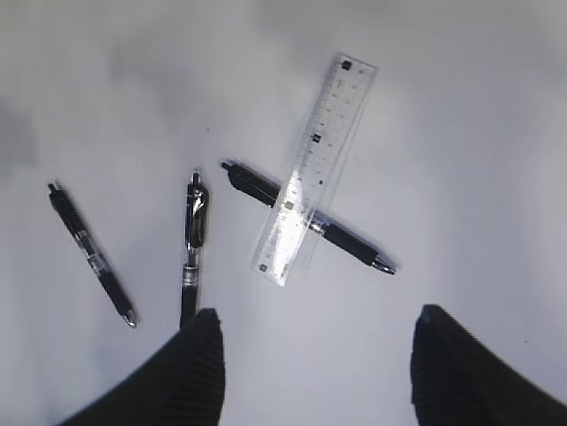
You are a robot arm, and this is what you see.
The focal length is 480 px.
Prompt: In standard pixel coordinates, does the pen at pixel column 60, row 200 have a larger x-coordinate than the ruler at pixel column 346, row 88?
1) no
2) yes
Response: 1

Prompt: To carry the ruler at pixel column 346, row 88 over to the pen at pixel column 60, row 200, should the arm head toward the right side of the frame?
1) no
2) yes
Response: 1

